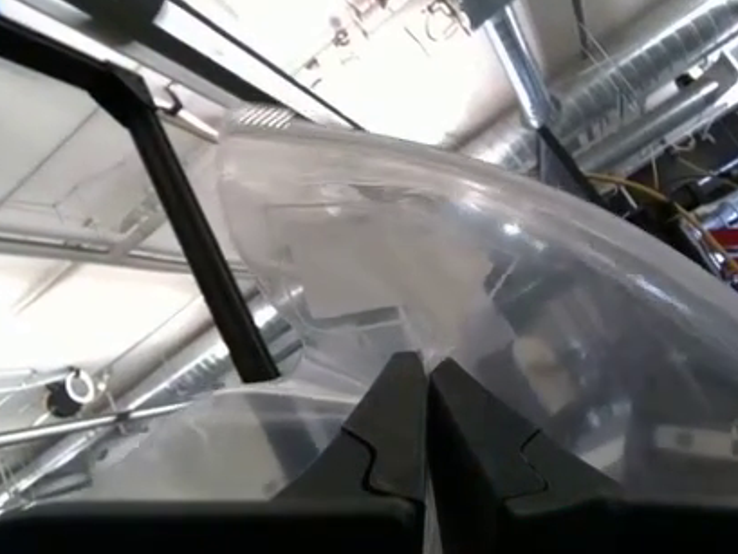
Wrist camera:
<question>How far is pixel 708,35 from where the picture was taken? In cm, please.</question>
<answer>435.5cm</answer>
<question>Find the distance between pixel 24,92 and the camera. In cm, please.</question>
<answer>225.8cm</answer>
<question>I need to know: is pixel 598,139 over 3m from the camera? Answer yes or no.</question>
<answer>yes</answer>
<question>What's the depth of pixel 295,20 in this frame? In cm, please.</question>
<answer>267.1cm</answer>
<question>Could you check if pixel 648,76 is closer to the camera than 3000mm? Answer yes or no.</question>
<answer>no</answer>
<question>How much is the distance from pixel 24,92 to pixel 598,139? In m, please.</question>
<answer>4.298m</answer>
